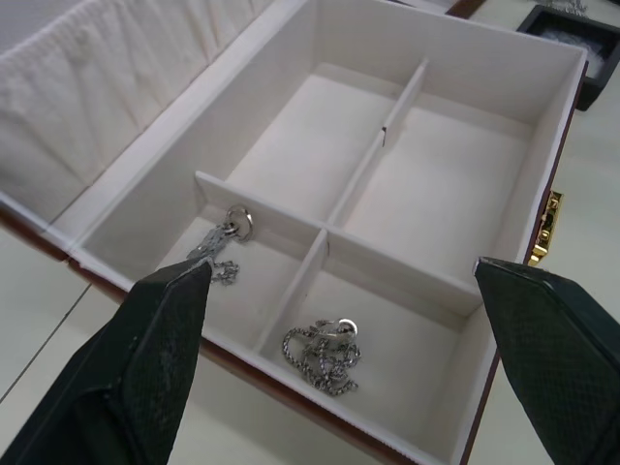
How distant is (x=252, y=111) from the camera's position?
0.236 metres

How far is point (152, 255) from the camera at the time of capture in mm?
199

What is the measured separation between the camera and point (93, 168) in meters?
0.175

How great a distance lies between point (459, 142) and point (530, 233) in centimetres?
10.7

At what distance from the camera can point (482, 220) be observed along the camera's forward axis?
21.8cm

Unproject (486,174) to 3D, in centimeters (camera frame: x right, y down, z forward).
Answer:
(10.9, -3.5, 23.3)

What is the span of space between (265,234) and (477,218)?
0.121 meters

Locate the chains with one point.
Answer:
(324, 355)

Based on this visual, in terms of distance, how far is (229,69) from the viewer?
0.704 feet

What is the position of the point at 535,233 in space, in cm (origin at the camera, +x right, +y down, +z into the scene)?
(9.4, 0.1, 15.7)

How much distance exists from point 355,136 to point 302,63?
0.067 m

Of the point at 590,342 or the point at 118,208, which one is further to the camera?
the point at 118,208

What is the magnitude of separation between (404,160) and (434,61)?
6.8 centimetres

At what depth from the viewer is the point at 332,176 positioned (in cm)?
23.7

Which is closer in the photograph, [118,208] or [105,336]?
[105,336]

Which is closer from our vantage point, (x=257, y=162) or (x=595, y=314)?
(x=595, y=314)

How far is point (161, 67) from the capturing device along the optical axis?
0.192 meters

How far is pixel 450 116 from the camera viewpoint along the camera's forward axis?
25.4 centimetres
